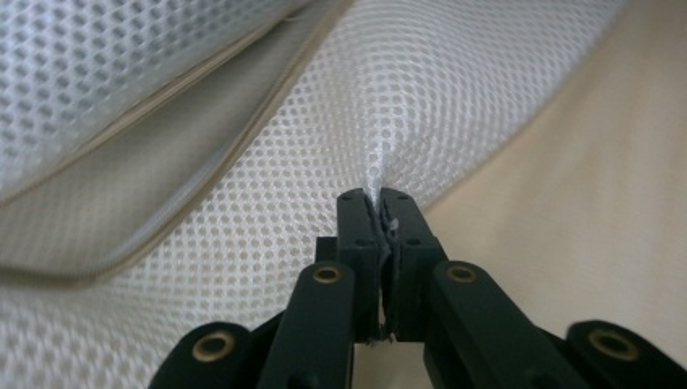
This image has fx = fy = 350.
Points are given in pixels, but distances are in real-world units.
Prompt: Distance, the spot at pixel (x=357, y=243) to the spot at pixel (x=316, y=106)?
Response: 2.9 inches

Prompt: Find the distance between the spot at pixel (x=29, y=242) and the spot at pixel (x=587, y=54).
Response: 8.6 inches

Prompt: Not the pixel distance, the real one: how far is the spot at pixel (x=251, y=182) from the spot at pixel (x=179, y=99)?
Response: 1.6 inches

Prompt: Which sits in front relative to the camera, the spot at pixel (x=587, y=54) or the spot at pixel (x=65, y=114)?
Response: the spot at pixel (x=65, y=114)

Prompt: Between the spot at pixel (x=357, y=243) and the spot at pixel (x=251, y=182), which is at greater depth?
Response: the spot at pixel (x=251, y=182)

